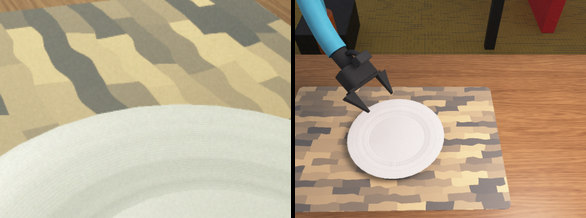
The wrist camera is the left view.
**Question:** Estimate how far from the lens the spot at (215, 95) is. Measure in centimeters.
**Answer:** 33.0 cm

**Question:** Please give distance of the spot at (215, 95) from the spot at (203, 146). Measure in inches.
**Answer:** 2.7 in

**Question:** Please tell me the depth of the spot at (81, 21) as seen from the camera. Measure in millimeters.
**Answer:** 391 mm

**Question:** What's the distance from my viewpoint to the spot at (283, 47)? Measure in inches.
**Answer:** 15.5 in

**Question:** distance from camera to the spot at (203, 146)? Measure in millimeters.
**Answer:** 270 mm

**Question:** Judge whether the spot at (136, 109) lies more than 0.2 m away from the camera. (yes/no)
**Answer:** Yes

